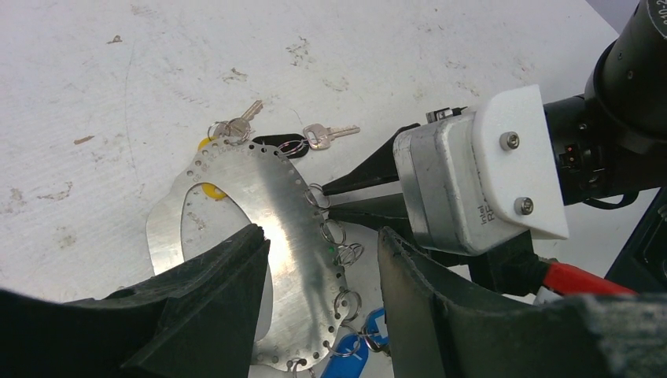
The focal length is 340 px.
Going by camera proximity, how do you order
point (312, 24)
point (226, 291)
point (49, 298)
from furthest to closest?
point (312, 24) > point (49, 298) > point (226, 291)

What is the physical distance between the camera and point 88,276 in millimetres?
205

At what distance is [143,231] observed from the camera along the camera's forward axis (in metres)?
0.22

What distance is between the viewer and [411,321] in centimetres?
8.2

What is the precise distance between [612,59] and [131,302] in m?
0.19

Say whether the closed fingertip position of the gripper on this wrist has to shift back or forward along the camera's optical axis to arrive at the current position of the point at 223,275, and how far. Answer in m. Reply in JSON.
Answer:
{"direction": "back", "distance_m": 0.057}

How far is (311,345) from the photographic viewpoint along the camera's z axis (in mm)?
228

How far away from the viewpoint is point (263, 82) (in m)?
0.30

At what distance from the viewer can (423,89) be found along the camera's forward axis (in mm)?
353

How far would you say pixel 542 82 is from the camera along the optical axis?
422 millimetres

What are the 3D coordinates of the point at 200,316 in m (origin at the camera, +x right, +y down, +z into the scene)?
(-0.030, 0.028, 0.078)

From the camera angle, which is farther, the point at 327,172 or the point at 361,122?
the point at 361,122

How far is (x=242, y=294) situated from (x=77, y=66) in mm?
249

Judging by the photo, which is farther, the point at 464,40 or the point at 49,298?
the point at 464,40

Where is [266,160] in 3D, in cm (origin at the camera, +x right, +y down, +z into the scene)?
(-5.1, -2.6, 26.8)

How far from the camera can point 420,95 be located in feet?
1.14

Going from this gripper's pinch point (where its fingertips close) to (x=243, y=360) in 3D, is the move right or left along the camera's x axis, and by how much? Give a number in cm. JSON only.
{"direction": "left", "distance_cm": 2.4}

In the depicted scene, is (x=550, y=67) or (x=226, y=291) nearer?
(x=226, y=291)

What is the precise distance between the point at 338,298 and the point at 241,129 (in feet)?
0.50

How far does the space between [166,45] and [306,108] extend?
0.416ft

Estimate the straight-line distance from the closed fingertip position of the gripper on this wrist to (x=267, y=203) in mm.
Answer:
115

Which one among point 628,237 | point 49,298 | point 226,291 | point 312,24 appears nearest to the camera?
point 226,291

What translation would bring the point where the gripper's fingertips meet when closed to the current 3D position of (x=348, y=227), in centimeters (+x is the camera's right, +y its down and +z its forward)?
(1.8, 1.0, 11.9)

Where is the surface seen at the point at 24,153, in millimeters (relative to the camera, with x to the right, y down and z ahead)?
(-200, -26, 219)

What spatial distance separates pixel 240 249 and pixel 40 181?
19.2cm

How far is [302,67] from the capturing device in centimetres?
31.6

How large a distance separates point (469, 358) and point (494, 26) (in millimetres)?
492
